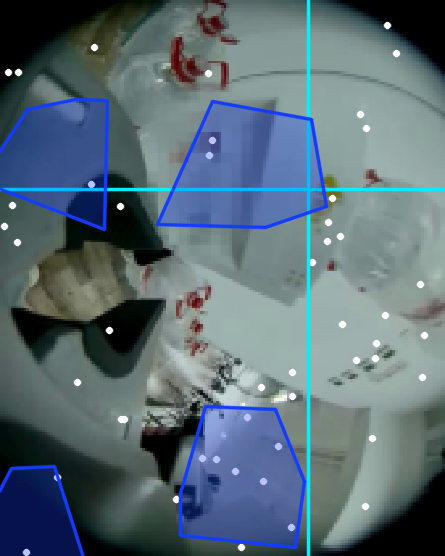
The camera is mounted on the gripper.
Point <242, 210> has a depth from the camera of 17.5 cm.
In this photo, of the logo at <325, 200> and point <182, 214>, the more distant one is point <182, 214>.
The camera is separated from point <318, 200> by 10.7 cm.
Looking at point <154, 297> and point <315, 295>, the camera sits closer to point <315, 295>.
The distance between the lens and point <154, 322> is 7.2 cm.
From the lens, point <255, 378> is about 503.9 cm away.
